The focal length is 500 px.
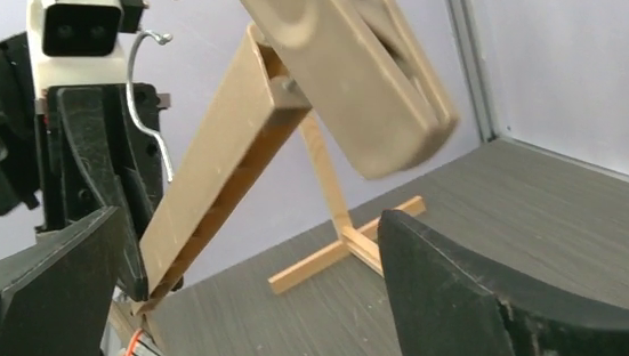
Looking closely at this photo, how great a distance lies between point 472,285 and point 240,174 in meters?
0.076

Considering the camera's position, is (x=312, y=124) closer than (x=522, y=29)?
Yes

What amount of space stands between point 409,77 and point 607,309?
0.163ft

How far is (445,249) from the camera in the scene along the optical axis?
4.27 inches

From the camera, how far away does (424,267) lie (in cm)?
11.0

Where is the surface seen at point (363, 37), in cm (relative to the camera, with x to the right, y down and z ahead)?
(0.9, -2.6, 9.1)

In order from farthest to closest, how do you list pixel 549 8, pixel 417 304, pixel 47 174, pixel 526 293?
pixel 549 8, pixel 47 174, pixel 417 304, pixel 526 293

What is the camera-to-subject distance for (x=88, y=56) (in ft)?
0.907

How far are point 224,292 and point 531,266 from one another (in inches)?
17.02

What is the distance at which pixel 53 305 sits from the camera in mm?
92

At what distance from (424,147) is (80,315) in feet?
0.271

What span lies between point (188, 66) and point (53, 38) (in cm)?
53.2

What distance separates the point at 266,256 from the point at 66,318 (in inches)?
29.06

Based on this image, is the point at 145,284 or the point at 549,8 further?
the point at 549,8

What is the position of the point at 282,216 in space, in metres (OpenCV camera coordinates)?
(-0.061, 0.069, 0.908)

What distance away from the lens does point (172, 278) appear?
0.210 metres

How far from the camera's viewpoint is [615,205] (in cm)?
67.3

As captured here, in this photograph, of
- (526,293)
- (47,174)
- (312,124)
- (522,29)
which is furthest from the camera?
(522,29)

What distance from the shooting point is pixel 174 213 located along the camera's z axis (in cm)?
18.6

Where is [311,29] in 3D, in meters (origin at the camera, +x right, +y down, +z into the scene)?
(-0.001, -0.030, 0.098)

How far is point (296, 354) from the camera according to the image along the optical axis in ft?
1.996

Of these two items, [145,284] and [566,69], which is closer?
[145,284]

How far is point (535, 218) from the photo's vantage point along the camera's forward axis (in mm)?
701
